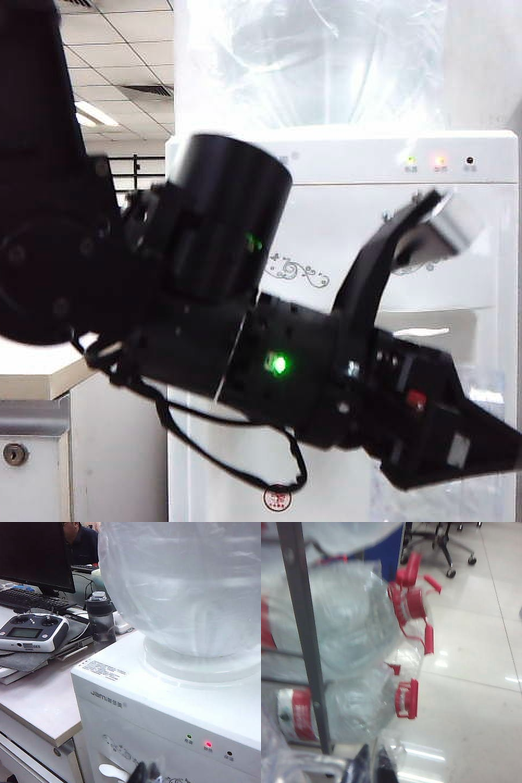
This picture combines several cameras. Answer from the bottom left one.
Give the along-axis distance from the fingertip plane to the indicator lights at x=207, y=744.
Close to 142 mm.
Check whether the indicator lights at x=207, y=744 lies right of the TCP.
Yes
